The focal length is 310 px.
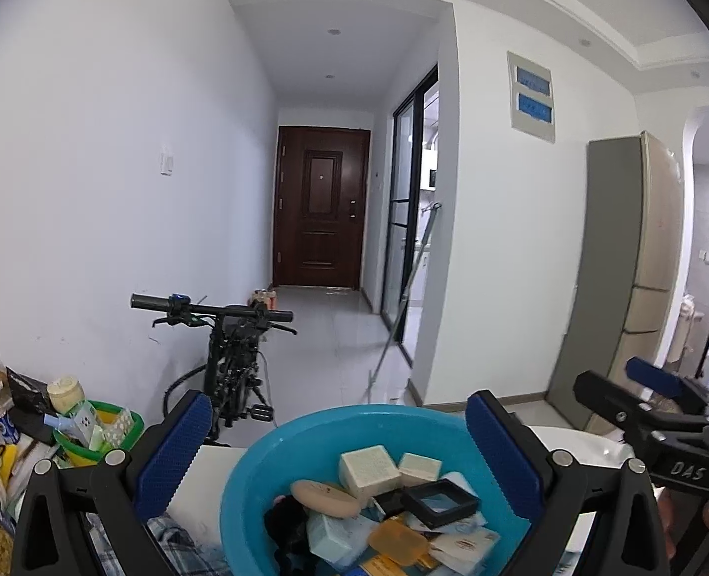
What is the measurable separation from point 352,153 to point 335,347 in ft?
8.572

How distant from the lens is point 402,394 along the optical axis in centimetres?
187.2

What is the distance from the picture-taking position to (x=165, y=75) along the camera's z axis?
0.775 metres

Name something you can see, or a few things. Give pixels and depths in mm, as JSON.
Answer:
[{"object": "blue basin", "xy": [260, 470], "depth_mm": 272}, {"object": "white cube boxes", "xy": [370, 472], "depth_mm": 321}]

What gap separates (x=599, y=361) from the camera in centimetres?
131.2

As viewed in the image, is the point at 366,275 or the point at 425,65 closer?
the point at 425,65

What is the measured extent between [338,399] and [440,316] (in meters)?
0.795

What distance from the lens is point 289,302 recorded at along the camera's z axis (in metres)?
3.549

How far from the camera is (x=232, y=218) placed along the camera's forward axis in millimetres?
2043

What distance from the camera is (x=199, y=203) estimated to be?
1.391 metres

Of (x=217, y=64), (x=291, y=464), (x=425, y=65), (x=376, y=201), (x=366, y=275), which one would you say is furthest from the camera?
(x=366, y=275)

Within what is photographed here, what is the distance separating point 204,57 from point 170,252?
0.993 meters

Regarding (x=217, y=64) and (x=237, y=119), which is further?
(x=237, y=119)

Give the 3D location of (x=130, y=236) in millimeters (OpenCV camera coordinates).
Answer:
(-729, -178, 797)

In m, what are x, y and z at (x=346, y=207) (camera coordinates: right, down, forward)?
(-0.106, -1.074, 3.970)

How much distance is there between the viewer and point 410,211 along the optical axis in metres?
2.403

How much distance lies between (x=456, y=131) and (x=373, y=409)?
1.410 m

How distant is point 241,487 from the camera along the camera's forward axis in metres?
0.235
